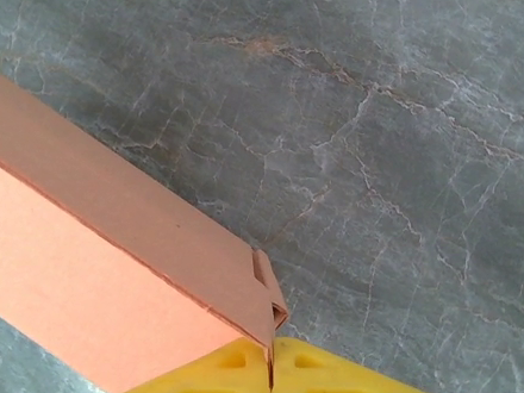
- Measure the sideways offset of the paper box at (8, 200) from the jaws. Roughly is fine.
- 0.06 m to the left
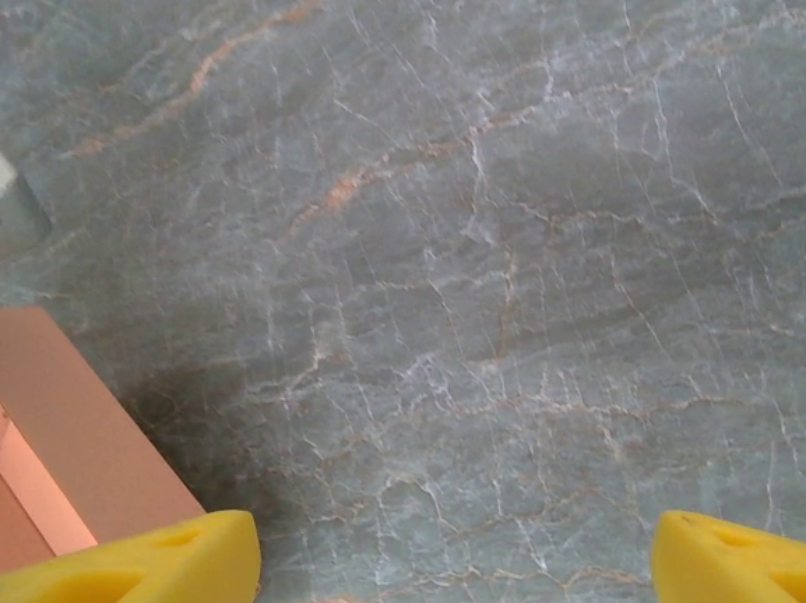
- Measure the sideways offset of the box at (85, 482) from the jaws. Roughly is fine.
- 0.12 m to the left
